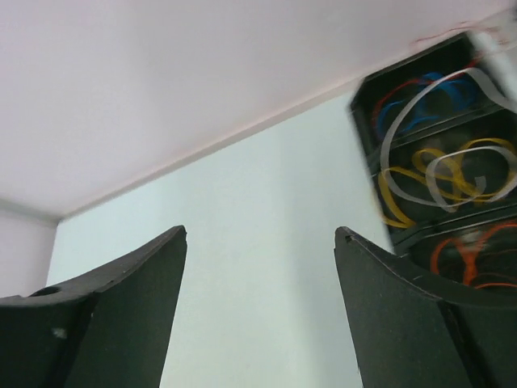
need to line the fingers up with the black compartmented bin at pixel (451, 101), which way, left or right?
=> right
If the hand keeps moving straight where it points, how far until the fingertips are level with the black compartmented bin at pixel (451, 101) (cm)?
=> approximately 28.8 cm
